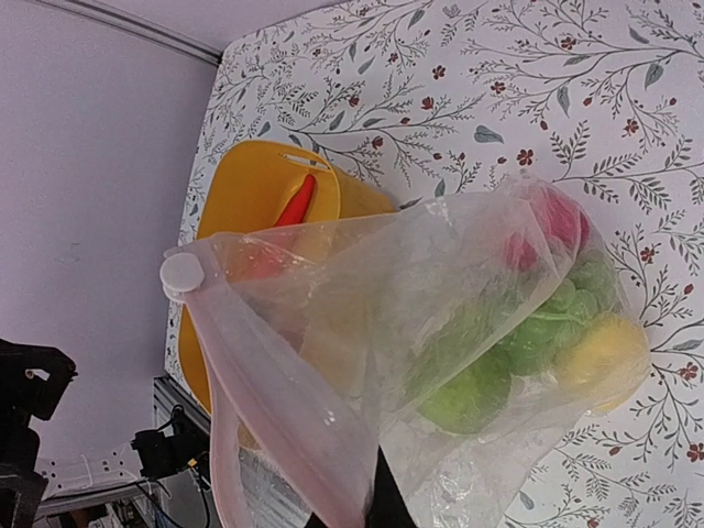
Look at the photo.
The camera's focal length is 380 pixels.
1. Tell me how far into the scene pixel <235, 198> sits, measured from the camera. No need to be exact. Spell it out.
four hundred forty millimetres
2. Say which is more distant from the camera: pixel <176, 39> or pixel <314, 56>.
pixel <176, 39>
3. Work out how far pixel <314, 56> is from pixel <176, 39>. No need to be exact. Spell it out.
three hundred sixty-four millimetres
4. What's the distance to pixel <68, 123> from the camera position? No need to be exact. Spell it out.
five hundred eleven millimetres
